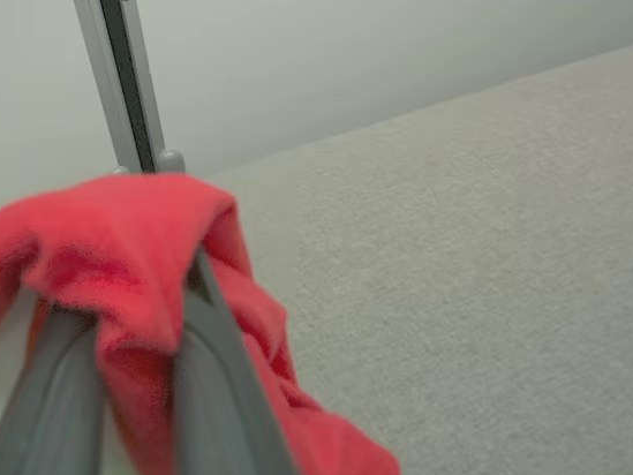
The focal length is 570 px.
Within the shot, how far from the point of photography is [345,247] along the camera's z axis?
422mm

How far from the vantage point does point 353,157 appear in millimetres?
533

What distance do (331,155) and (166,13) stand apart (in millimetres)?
323

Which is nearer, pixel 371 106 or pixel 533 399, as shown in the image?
pixel 533 399

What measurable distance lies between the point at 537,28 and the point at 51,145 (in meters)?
0.797

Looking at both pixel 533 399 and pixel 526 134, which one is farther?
pixel 526 134

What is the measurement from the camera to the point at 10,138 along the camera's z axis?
66.2cm

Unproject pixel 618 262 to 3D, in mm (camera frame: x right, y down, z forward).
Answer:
(174, 13, 397)

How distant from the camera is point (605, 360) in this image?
34.3 centimetres

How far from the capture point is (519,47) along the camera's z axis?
3.334ft

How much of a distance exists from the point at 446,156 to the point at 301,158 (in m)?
0.124

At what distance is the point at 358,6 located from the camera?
81.9 centimetres

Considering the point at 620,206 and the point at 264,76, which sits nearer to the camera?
the point at 620,206

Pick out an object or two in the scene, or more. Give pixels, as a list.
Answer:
- clothing (104, 239)

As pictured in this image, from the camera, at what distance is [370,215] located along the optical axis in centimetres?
45.0

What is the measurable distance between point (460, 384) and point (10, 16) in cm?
60.1

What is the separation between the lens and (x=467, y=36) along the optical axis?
0.948 metres

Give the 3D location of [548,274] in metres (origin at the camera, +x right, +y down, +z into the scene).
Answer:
(0.133, 0.021, 0.391)
